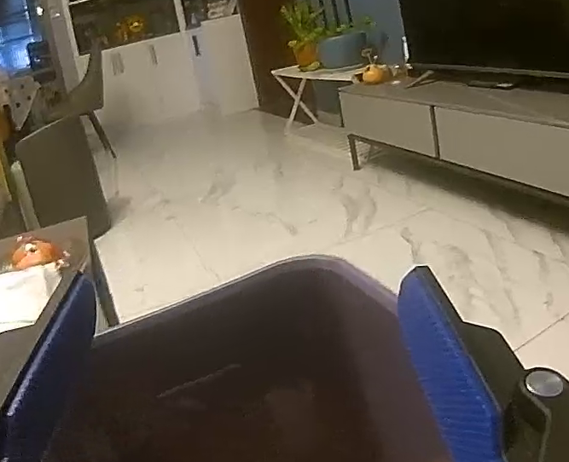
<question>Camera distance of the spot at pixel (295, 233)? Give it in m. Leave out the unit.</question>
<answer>1.91</answer>
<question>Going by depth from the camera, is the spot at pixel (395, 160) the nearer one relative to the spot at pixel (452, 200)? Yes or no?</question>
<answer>no</answer>
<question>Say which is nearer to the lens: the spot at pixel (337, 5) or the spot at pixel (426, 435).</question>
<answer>spot at pixel (426, 435)</answer>
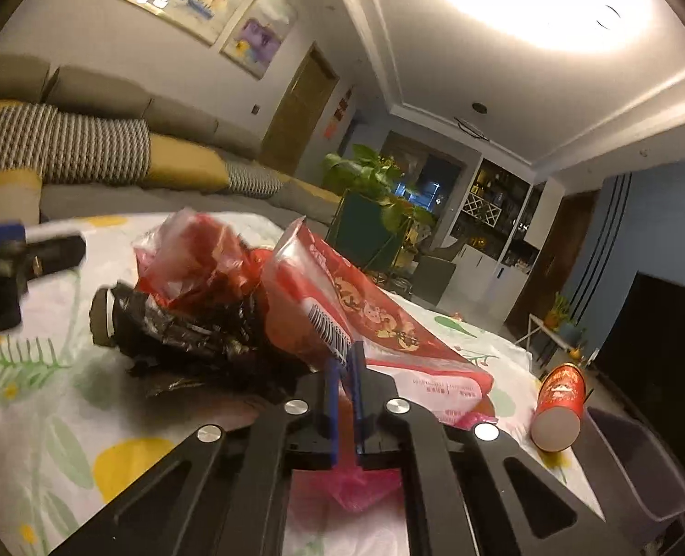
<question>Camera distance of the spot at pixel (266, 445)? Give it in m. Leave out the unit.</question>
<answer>0.06</answer>
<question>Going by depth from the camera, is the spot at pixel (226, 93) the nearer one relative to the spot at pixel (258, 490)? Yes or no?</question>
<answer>no</answer>
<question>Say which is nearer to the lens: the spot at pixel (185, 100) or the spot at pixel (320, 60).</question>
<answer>spot at pixel (185, 100)</answer>
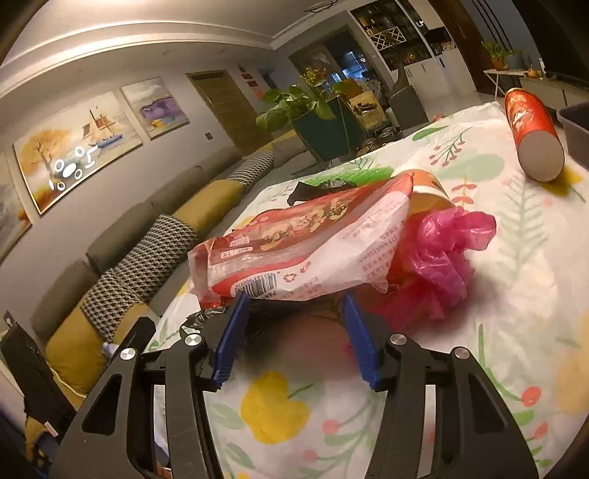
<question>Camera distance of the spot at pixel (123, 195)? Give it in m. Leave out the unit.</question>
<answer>1.48</answer>
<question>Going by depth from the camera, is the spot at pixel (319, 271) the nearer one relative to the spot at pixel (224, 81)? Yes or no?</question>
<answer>yes</answer>
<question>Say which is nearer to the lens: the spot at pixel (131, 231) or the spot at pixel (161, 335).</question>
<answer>spot at pixel (161, 335)</answer>
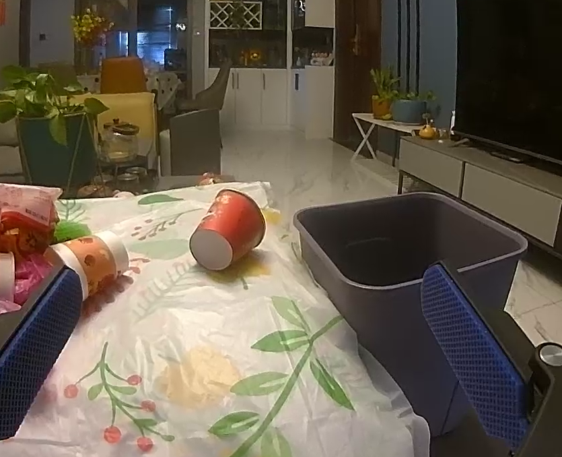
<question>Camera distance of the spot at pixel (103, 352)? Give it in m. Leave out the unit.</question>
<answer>0.33</answer>
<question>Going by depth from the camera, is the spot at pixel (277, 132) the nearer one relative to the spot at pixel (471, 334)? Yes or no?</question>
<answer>no</answer>
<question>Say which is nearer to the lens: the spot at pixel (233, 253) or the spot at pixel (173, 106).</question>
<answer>spot at pixel (233, 253)</answer>
